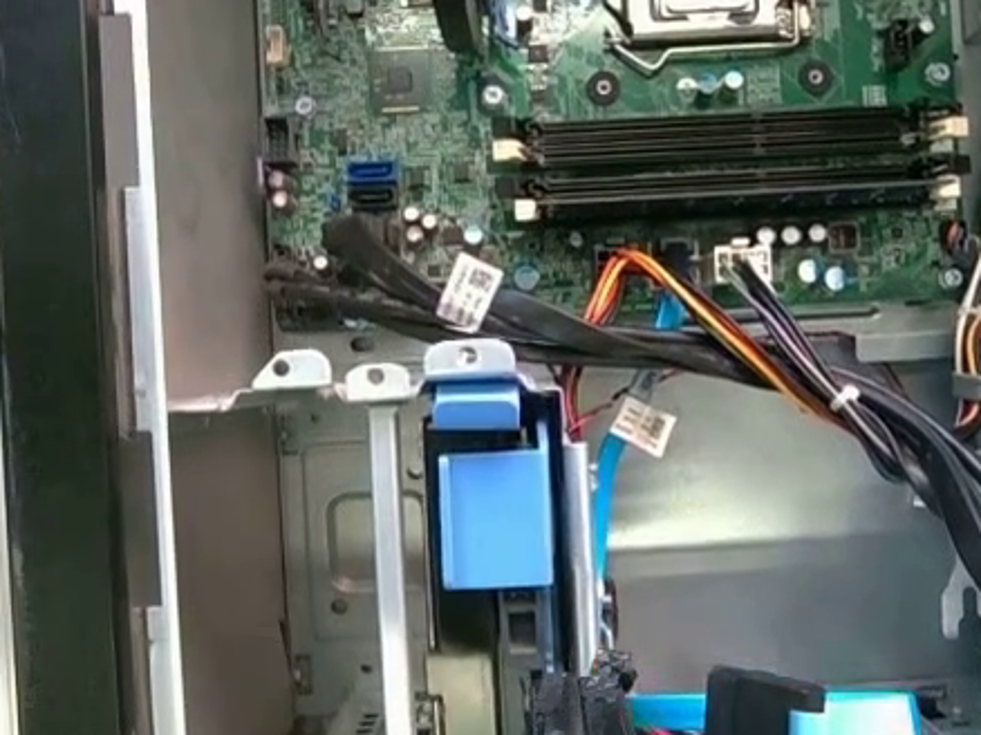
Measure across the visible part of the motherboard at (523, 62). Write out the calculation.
Actual size ≈ 24.5 cm
Edges: (263, 62), (955, 62)
Size in pixels = 955 − 263 = 692 px
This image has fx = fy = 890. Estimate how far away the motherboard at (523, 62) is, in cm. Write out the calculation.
Distance = focal length × actual size ÷ size in pixels = 890 × 24.5 ÷ 692 = 31.5 cm
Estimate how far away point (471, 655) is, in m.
0.18
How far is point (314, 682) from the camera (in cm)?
32.2
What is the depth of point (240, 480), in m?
0.28
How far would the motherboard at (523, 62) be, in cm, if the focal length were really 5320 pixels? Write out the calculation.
Distance = focal length × actual size ÷ size in pixels = 5320 × 24.5 ÷ 692 = 188.4 cm
